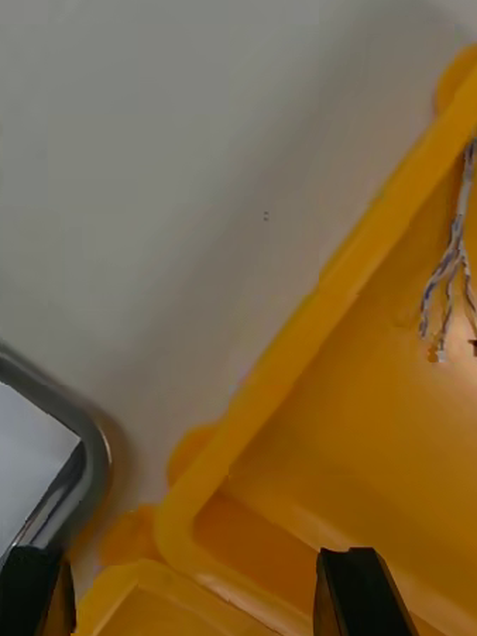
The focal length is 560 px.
the spot at x=325, y=164 camera depth = 29.7cm
distance camera to the spot at x=130, y=460 = 30.8cm
farther target (the spot at x=175, y=72, the spot at x=432, y=422) = the spot at x=432, y=422
distance camera to the spot at x=274, y=26 = 28.2cm
the spot at x=361, y=332 distance to camera = 31.2cm
the spot at x=367, y=339 range from camera = 31.3cm
Euclidean the spot at x=274, y=26–the spot at x=432, y=422 = 23.2cm
